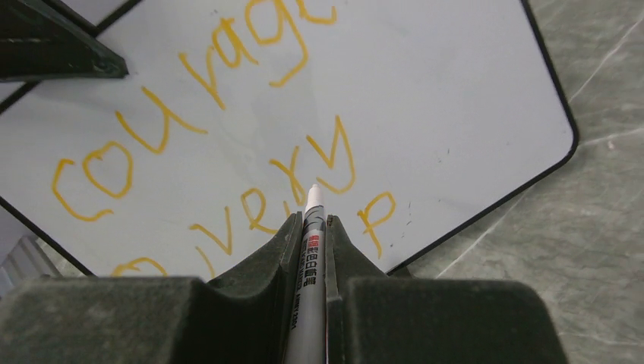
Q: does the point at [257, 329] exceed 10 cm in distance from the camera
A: nope
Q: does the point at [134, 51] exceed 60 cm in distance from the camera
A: nope
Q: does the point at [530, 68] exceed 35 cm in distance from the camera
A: nope
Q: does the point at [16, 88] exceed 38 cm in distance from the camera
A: nope
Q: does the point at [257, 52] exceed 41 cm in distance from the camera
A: nope
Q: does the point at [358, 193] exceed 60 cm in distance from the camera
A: nope
